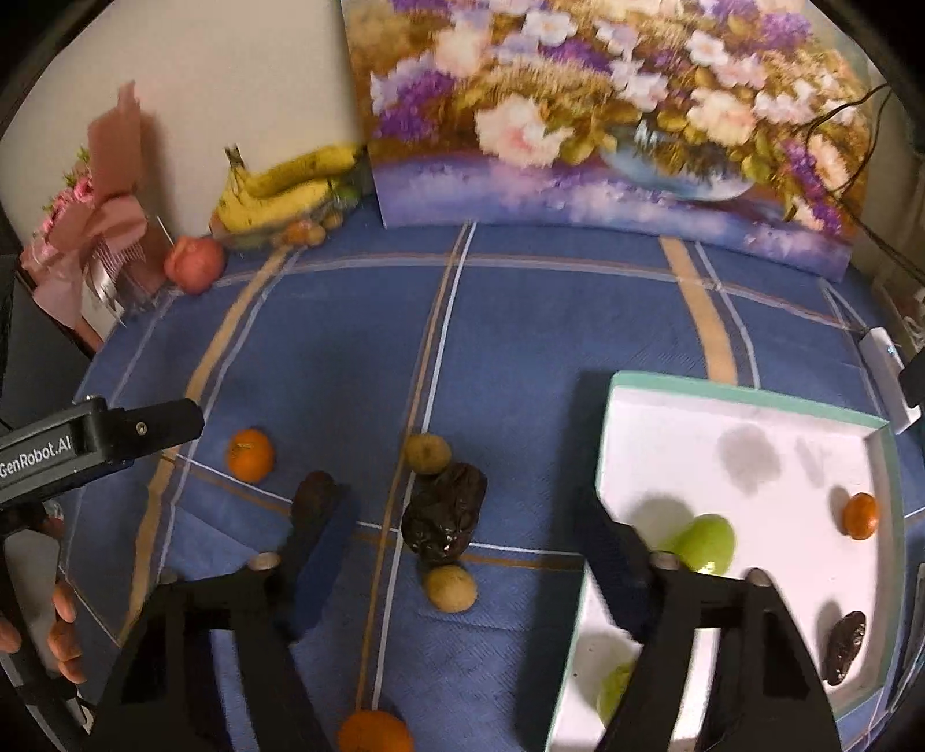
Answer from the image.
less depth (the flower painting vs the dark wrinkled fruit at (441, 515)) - the dark wrinkled fruit
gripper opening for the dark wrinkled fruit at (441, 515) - 3.5 cm
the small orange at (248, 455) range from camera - 19.8 cm
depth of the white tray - 18.4 cm
